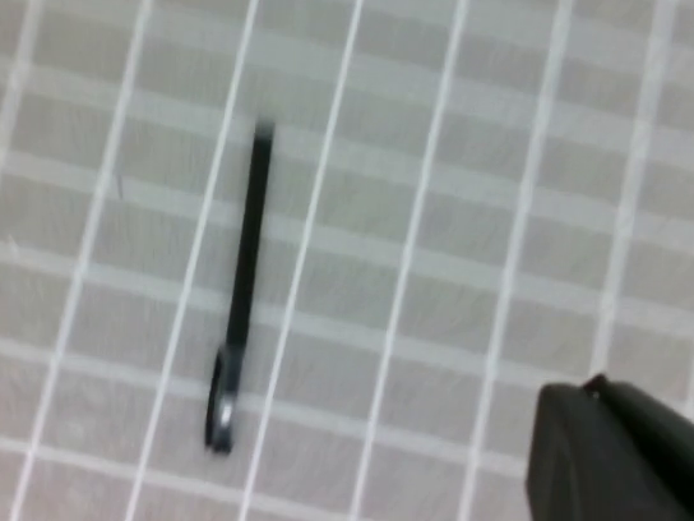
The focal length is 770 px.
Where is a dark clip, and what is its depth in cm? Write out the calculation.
Position in the image: (230, 354)
Endpoints: (216, 451), (264, 122)
Span in the image = √((264 - 216)² + (451 - 122)²) = 332 px
True span ≈ 14.8 cm
Depth = focal length · true span / span in the image = 770 · 14.8 / 332 = 34.3 cm
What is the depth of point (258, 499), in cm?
33.8
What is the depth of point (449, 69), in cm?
35.9
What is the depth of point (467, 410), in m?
0.347
